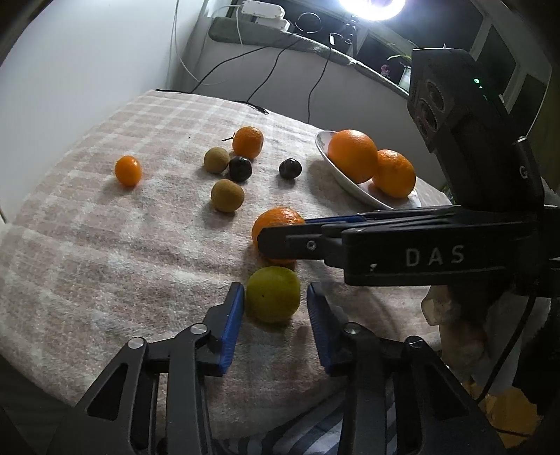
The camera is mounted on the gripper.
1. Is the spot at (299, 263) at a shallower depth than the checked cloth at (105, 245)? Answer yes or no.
No
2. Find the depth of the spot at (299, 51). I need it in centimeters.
It's about 44.9 centimeters away.
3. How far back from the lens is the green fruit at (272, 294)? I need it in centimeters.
Its depth is about 11.0 centimeters.
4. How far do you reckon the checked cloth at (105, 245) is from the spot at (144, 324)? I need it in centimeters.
Around 6.2 centimeters, point to point.
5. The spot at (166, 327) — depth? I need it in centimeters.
Estimated at 9.9 centimeters.
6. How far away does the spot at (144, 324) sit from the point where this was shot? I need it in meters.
Somewhere near 0.094 meters.
